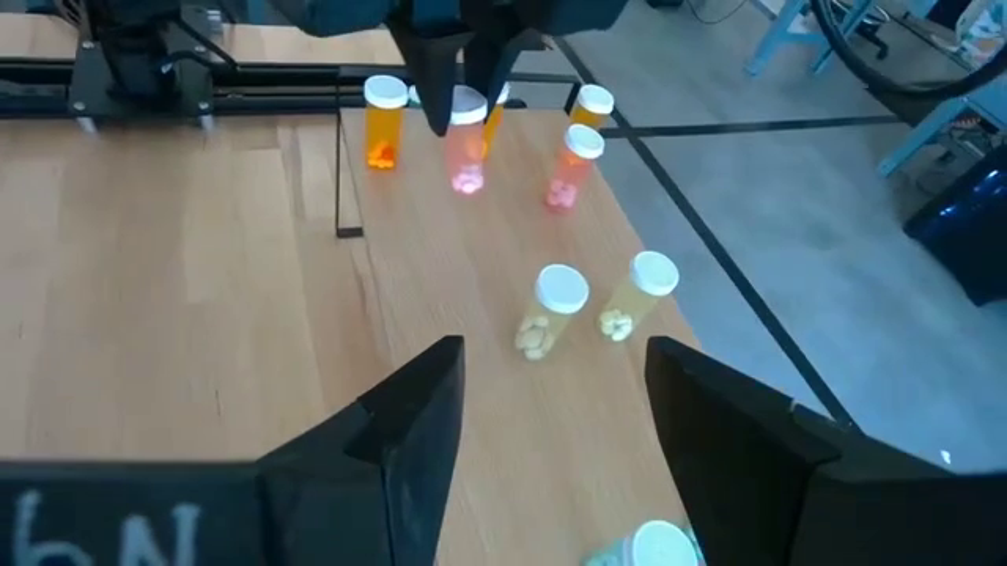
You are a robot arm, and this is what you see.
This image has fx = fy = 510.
Query: Tell me if the white cap at (560, 283) would slide into a 1 cm opening without touching the sides. Return a boolean.
Result: False
Query: Say the depth of the pink bottle at (582, 150).
Result: 34.1 cm.
